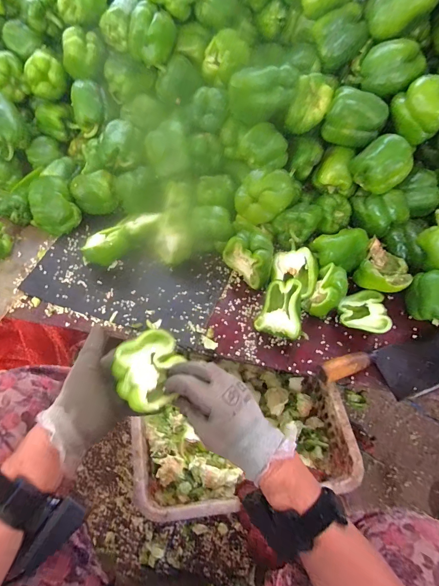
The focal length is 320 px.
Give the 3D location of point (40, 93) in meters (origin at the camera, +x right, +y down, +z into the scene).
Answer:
(-0.412, -0.457, 0.714)

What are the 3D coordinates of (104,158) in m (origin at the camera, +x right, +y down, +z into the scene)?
(-0.249, -0.286, 0.672)

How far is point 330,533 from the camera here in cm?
30.2

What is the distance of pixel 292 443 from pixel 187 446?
0.268 m

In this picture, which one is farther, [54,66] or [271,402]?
[54,66]

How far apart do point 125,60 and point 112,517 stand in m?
1.016

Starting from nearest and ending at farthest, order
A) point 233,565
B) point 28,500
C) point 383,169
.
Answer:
1. point 28,500
2. point 383,169
3. point 233,565

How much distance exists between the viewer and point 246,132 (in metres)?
0.633

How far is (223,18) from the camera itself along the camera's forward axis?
698 millimetres

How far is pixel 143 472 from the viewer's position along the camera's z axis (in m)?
0.479

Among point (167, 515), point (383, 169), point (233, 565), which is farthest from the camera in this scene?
point (233, 565)

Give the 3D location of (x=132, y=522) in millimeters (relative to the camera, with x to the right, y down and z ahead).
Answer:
(-196, 511, 677)

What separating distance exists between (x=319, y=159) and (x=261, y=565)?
2.731ft

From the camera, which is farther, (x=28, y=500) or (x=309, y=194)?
(x=309, y=194)

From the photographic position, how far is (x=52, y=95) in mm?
726

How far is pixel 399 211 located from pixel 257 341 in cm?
37.7

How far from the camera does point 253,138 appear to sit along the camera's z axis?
638mm

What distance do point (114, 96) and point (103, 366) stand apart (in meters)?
0.666

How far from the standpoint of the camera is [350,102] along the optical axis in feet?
1.976

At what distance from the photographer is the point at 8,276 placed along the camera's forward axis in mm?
647

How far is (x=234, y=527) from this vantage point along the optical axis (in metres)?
0.685

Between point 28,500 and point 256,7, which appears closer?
point 28,500

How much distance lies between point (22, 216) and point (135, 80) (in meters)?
0.395
